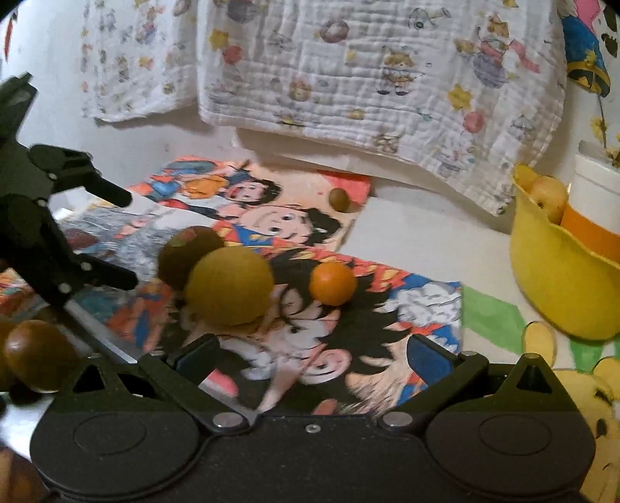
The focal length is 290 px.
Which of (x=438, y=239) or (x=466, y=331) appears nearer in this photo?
(x=466, y=331)

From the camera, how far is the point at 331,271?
21.8 cm

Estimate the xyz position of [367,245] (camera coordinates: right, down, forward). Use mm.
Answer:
(57, -22, 300)

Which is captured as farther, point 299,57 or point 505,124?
point 299,57

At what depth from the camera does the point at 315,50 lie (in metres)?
0.280

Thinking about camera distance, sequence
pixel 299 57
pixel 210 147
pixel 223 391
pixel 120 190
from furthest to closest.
pixel 210 147 → pixel 299 57 → pixel 120 190 → pixel 223 391

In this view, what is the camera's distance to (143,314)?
0.693 feet

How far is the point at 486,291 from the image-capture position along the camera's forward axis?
24.4 cm

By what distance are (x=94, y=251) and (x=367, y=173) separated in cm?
35.5

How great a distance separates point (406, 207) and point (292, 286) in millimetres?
209

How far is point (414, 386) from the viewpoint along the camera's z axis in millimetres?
164

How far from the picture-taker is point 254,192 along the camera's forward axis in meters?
0.391

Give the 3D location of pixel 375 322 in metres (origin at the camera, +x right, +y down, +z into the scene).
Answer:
(0.047, 0.043, 0.216)

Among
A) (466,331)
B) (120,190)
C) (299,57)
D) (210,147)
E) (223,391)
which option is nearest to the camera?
(223,391)

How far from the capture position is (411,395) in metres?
0.158

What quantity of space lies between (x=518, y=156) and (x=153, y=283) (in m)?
0.403

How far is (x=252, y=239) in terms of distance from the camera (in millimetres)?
299

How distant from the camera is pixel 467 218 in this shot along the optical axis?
0.344 meters

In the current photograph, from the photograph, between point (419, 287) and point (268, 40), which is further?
point (268, 40)

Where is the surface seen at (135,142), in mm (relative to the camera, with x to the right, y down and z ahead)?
(-408, -286, 529)

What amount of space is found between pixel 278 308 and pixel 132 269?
15.9 centimetres

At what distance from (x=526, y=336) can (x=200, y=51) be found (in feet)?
1.630

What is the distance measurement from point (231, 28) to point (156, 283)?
0.324 meters
